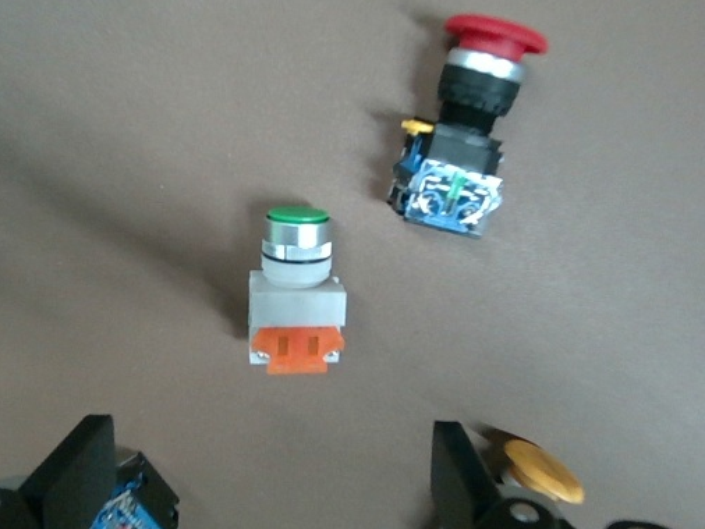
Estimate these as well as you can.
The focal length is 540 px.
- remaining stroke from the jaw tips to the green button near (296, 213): 4.9 cm
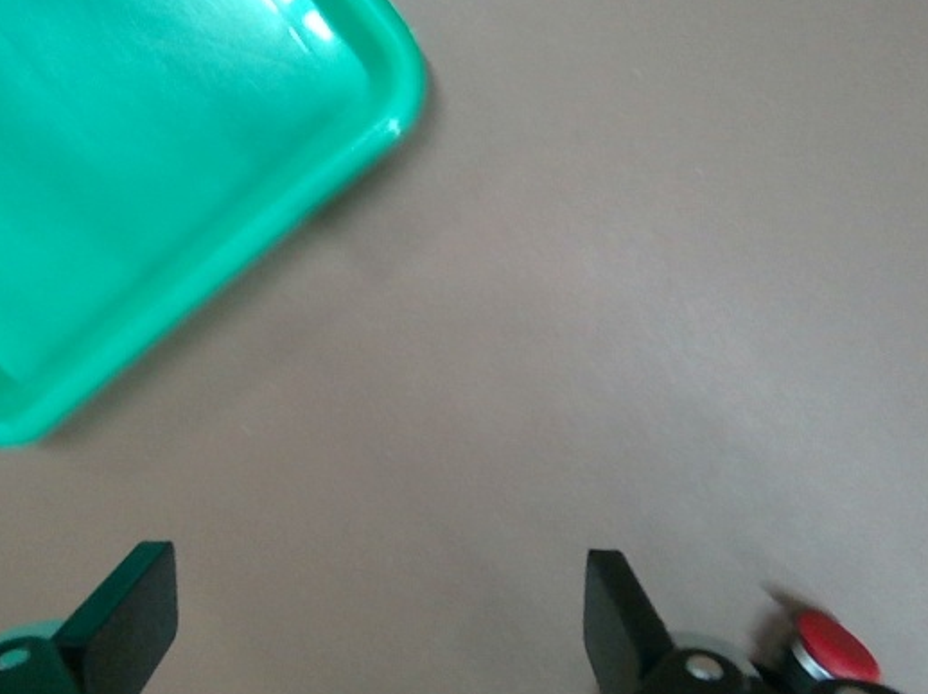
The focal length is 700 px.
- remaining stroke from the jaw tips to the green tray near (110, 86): 13.0 cm
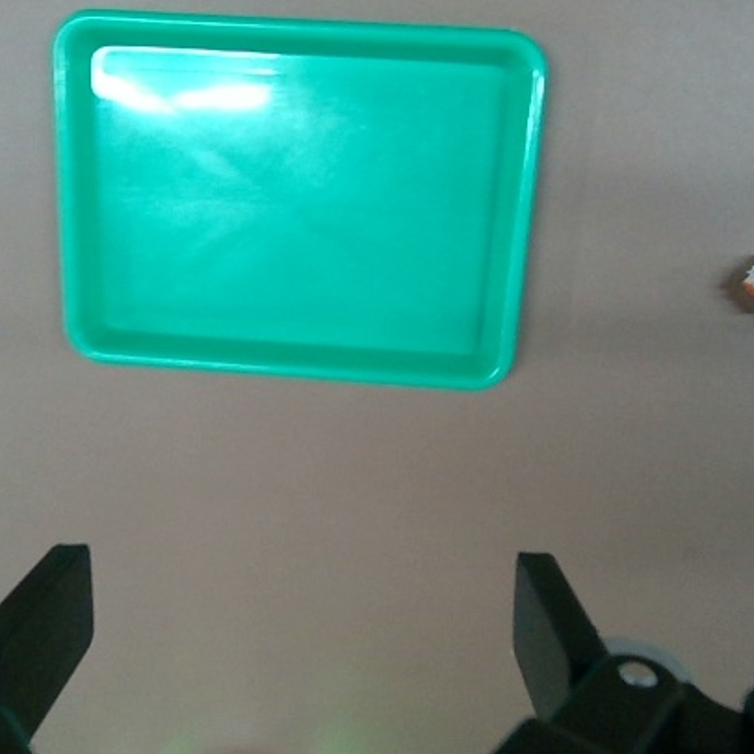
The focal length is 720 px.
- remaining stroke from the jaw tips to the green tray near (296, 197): 38.0 cm
